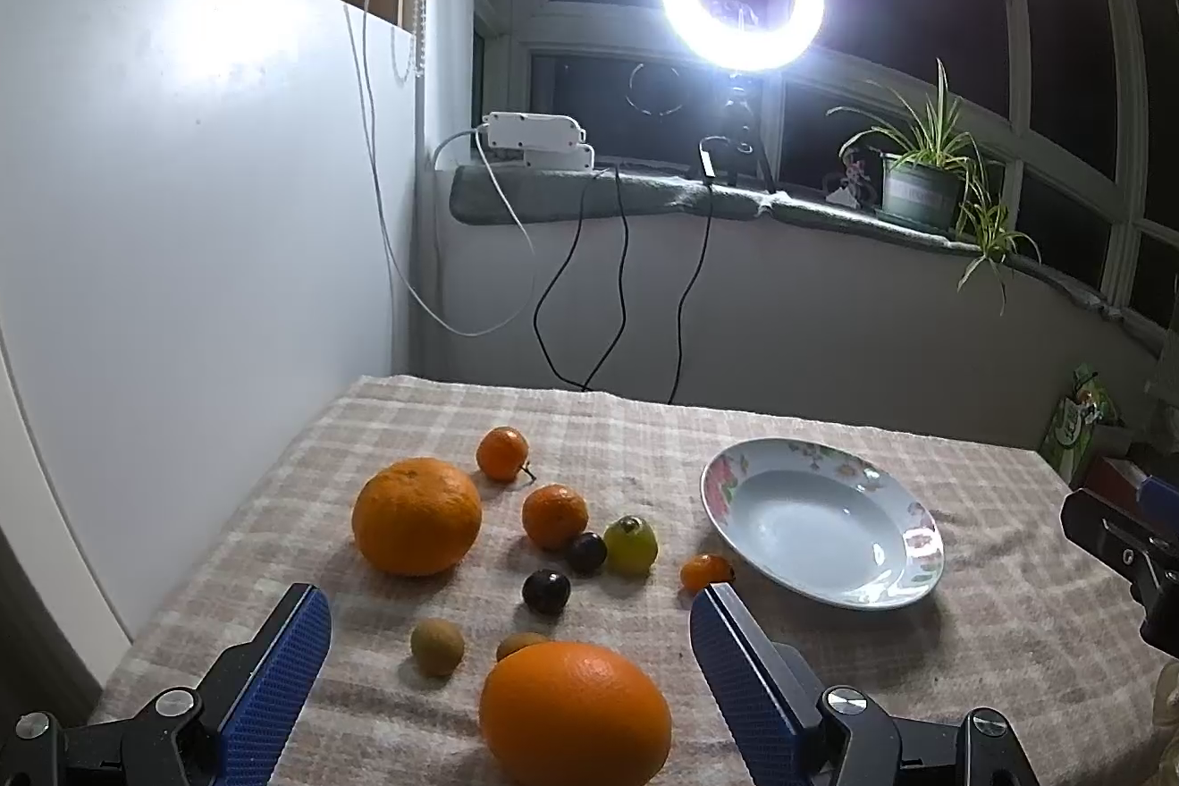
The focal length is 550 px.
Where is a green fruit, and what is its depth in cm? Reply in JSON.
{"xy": [633, 548], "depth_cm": 30.7}
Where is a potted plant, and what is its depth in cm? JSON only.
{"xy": [930, 168], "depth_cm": 57.5}
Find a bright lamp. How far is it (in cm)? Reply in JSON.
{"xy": [722, 43], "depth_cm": 61.9}
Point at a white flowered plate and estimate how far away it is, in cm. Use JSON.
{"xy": [812, 516], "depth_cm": 34.8}
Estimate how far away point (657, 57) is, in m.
1.137
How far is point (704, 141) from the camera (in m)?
0.688
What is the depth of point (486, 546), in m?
0.334
